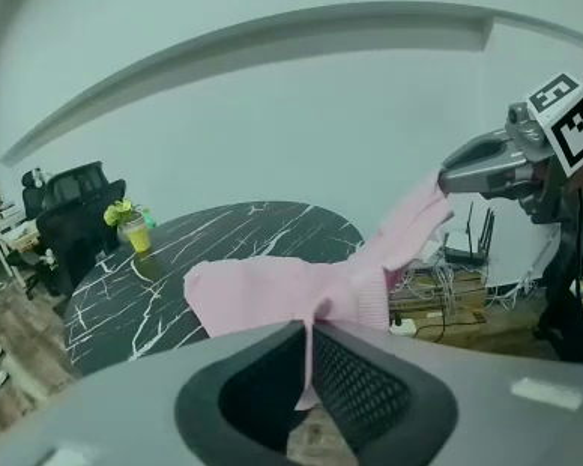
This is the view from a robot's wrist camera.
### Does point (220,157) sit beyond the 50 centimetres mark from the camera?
yes

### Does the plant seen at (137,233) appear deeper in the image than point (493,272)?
no

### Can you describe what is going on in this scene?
Two grippers are holding up a pink piece of knitted fabric, one in the foreground and one on the right. Behind it is a dark table with white marble-like veins, in a room with pale walls and a wooden floor. Office chairs are on the left, and some cables and a device with antennas are on the right.

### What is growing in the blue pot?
The pot is yellow, and it holds a leafy plant.

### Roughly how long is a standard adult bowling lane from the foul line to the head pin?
It is about 18 metres, or 60 feet, long.

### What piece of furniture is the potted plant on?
The dark marble-patterned table.

